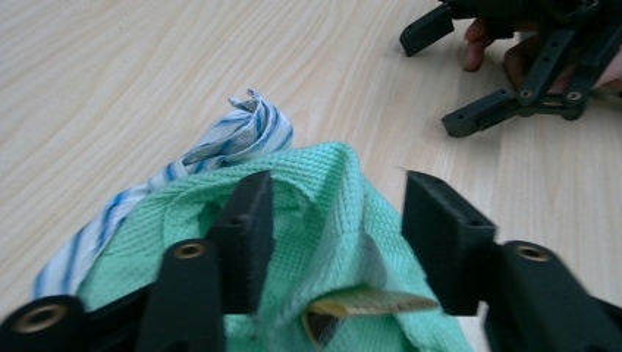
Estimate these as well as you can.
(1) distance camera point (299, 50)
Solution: 0.248 meters from the camera.
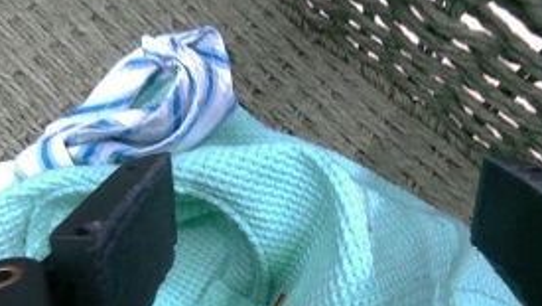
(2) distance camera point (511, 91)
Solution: 0.125 meters from the camera.
